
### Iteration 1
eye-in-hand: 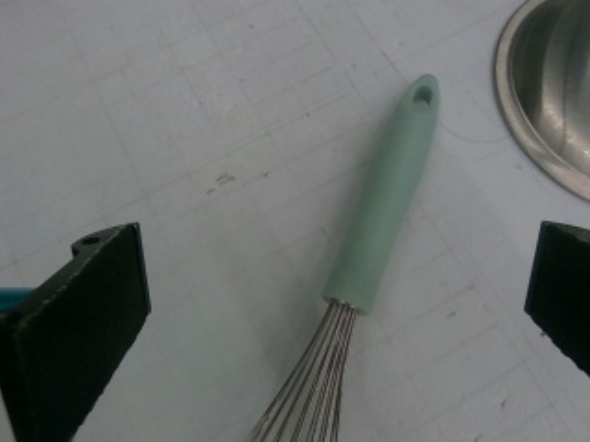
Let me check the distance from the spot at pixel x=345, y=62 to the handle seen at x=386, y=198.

3.5 inches


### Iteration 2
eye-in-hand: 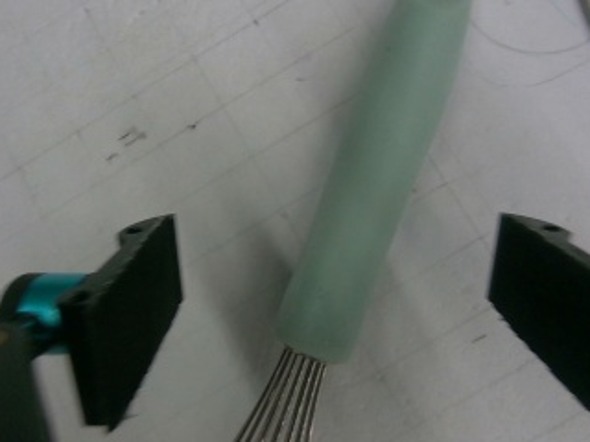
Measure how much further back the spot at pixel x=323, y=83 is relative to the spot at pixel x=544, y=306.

1.8 inches

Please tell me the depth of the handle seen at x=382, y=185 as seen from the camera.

4.1 inches

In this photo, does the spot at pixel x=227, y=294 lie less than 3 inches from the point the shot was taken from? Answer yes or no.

no

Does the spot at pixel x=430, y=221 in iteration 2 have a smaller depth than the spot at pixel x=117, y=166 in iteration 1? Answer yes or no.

yes

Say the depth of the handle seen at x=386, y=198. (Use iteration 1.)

7.0 inches

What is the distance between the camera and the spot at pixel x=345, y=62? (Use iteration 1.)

8.6 inches

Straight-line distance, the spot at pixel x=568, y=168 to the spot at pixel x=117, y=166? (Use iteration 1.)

8.9 inches

